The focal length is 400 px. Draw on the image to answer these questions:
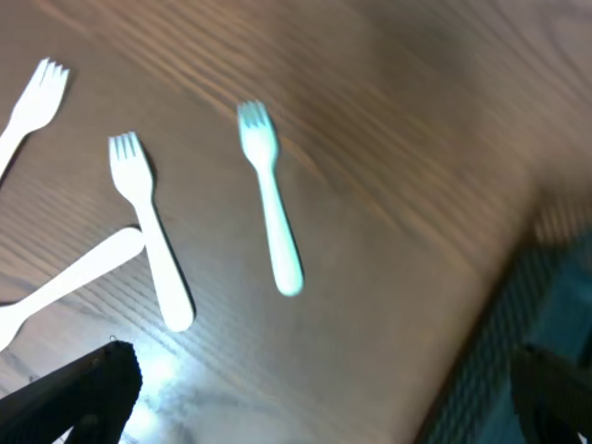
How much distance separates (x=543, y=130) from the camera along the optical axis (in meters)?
0.36

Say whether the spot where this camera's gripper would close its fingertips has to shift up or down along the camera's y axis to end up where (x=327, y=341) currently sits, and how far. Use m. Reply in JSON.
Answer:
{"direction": "down", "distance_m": 0.066}

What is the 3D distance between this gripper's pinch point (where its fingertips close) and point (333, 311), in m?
0.24

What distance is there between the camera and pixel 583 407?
2.55 inches

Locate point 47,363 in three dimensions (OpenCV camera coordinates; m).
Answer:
(-0.189, 0.108, 0.315)

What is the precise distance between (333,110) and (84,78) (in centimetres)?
20.0

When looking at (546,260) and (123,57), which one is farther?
(123,57)

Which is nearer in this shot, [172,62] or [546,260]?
[546,260]

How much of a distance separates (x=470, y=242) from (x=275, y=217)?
0.571ft

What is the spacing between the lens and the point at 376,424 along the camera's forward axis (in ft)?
1.10

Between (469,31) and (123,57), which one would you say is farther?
(469,31)

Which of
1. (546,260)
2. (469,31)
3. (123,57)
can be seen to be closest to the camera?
(546,260)

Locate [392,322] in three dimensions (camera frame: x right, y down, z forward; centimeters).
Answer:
(8.3, 8.6, 33.9)

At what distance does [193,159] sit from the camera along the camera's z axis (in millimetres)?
329

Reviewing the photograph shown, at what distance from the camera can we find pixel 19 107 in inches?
12.53

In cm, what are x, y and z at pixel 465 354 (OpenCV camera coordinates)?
(14.6, 11.4, 33.5)

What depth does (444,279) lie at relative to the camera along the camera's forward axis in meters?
0.34

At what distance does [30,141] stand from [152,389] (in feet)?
0.70

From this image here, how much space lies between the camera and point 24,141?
31.9cm

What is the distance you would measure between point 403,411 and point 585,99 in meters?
0.33

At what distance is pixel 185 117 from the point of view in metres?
0.33

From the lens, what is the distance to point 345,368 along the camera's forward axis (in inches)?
13.17

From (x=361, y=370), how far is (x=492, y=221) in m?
0.18

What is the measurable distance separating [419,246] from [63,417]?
1.011 ft

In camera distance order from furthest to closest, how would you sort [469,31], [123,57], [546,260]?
[469,31]
[123,57]
[546,260]

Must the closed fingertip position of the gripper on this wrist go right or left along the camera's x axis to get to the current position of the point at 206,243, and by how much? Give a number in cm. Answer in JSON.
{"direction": "left", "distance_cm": 7.6}

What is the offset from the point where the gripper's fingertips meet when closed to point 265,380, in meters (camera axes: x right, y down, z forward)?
(-0.029, 0.096, 0.233)
